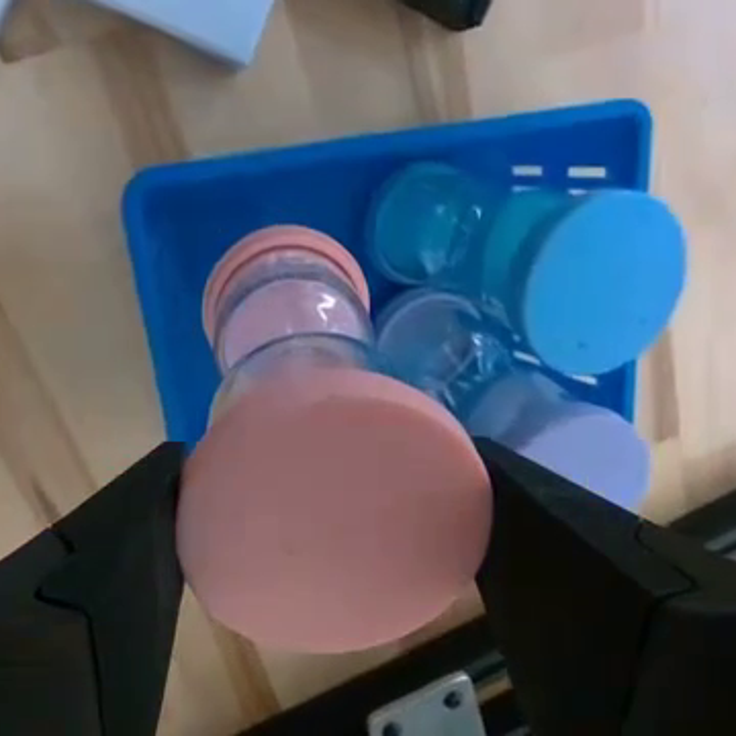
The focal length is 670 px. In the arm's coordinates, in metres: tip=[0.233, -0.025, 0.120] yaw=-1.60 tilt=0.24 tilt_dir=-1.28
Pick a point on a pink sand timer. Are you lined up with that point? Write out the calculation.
Pink sand timer: at (326, 461)
Where the gripper would land: (338, 475)
Offset right in the image ≈ -0.008 m
Offset up in the image ≈ 0.012 m
Image right, in the arm's axes = (cos(yaw), sin(yaw)) = (cos(-1.60), sin(-1.60)) = (-0.029, -1.000)
Image up, in the arm's axes = (-sin(yaw), cos(yaw)) = (1.000, -0.029)
Move = offset right × image right + offset up × image up = -0.008 × (-0.029, -1.000) + 0.012 × (1.000, -0.029) = (0.012, 0.008) m
Target = tip + move = (0.233, -0.025) + (0.012, 0.008) = (0.245, -0.017) m
Length of the move = √(0.012² + 0.008²) = 0.014 m
Lined up (within 0.02 m)? 0.014 < 0.02, so yes
